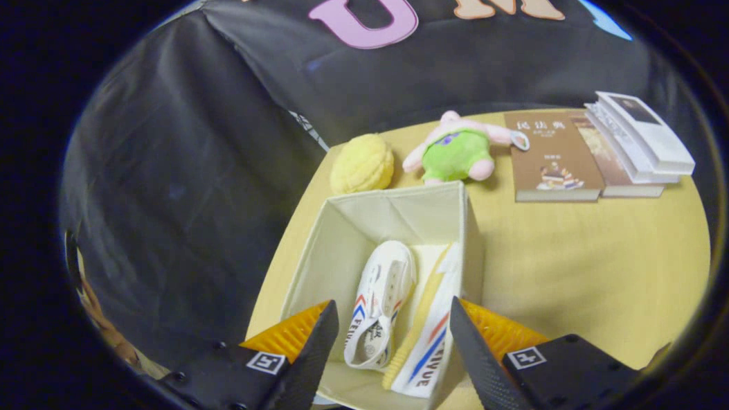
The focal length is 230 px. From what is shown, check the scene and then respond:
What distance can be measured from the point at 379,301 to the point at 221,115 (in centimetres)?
78.4

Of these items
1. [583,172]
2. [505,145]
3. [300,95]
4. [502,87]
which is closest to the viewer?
[583,172]

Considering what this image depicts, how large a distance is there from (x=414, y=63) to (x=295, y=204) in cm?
69.6

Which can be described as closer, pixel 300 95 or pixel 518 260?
pixel 518 260

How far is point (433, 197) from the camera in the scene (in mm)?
243

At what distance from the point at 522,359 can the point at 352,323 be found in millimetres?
287

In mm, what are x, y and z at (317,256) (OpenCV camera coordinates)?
(-64, 77, 289)

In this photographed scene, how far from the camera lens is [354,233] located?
355mm

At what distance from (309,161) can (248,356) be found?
0.91 meters

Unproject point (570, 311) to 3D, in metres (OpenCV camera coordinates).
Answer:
(0.279, 0.167, 0.181)

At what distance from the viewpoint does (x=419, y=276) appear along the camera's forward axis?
0.34m

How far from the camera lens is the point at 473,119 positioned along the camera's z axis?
53.6cm

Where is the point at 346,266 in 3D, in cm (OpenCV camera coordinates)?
(-2.9, 10.5, 33.0)

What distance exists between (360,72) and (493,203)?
626mm

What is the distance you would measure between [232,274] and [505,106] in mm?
1056

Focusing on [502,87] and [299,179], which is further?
[299,179]

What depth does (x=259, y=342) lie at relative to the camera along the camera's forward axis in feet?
0.27

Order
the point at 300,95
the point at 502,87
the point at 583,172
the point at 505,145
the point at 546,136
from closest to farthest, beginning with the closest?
the point at 583,172, the point at 546,136, the point at 505,145, the point at 502,87, the point at 300,95

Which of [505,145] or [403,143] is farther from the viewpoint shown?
[403,143]

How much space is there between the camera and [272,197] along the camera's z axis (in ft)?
2.51

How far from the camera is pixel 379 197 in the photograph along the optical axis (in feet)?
0.91

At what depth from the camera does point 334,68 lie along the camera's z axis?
634 mm

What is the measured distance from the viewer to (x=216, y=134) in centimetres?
59.3
